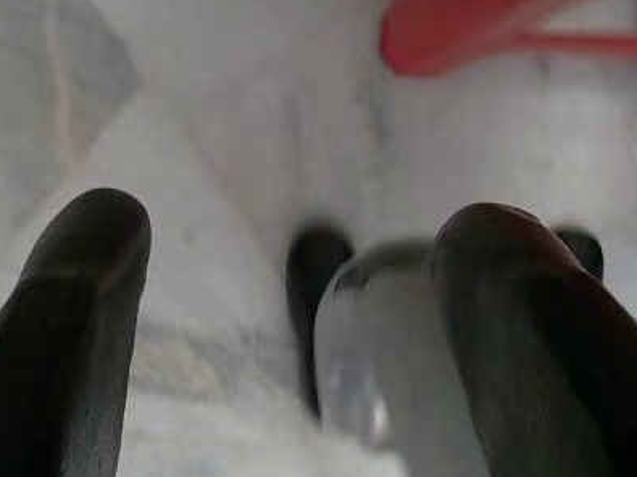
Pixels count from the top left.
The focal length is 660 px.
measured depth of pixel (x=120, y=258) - 8 centimeters
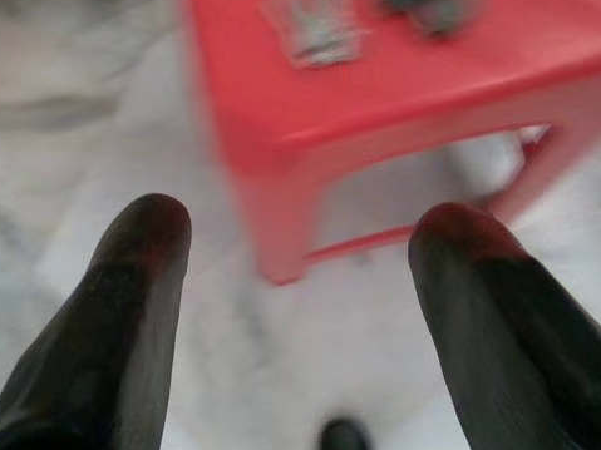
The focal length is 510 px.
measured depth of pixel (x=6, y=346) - 71 centimeters
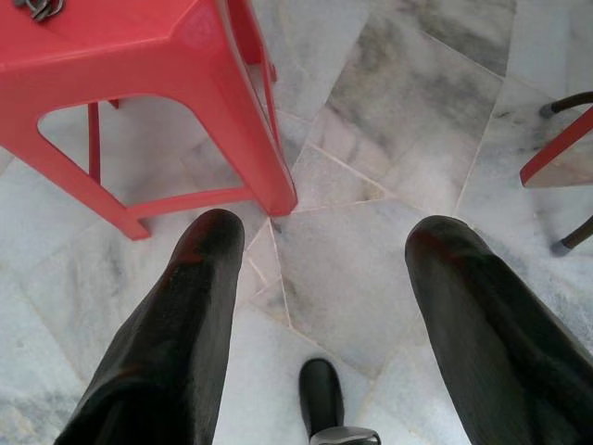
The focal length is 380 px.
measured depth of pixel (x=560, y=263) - 67 centimeters
